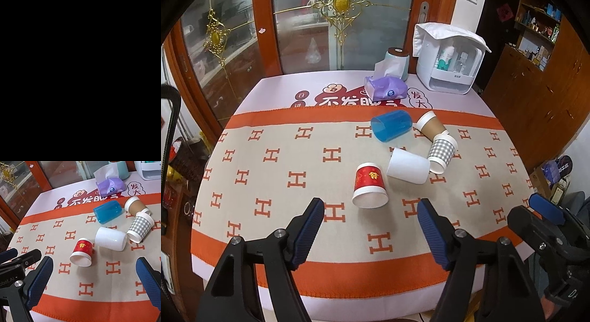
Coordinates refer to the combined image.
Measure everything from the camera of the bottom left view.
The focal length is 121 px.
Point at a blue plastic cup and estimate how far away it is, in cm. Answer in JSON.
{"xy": [107, 212], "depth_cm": 47.6}
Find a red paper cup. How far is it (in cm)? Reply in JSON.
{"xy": [81, 253], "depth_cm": 36.1}
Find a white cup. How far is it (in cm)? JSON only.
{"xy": [110, 239], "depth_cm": 37.9}
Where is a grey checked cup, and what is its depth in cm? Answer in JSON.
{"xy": [140, 228], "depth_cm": 36.5}
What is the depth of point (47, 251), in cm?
49.2
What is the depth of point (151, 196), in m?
0.53
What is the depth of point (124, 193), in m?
0.60
